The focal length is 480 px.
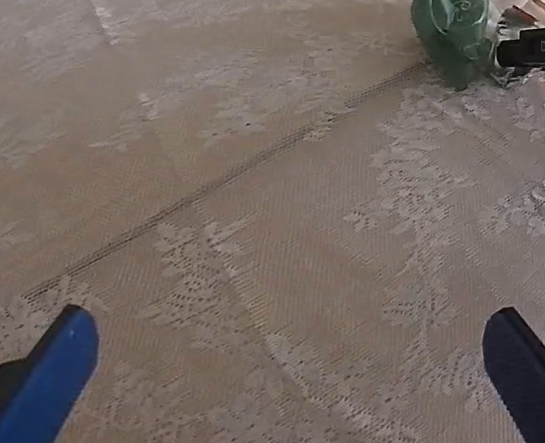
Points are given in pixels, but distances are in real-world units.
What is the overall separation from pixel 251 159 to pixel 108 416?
0.497 feet

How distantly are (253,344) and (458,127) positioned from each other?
0.18 metres

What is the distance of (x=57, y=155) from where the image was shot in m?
0.25

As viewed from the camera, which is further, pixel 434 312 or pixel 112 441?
pixel 434 312

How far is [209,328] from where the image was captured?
215 millimetres

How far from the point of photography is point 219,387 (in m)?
0.20

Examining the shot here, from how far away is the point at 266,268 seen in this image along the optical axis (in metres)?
0.23

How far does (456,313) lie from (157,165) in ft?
0.57

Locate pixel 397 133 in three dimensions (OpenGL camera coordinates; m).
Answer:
(0.074, 0.052, -0.276)

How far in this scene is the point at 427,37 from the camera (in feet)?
0.93

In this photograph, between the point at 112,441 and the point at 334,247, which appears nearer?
the point at 112,441

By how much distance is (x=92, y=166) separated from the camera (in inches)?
9.91

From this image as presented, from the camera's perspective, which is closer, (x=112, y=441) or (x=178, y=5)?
(x=112, y=441)

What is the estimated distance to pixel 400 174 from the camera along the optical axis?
262 mm

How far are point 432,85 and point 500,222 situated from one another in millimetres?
105

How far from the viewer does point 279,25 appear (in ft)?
1.04

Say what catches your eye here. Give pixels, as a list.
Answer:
- white lace cover (222, 241)

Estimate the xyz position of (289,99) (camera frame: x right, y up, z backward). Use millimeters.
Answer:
(10, 73, -282)
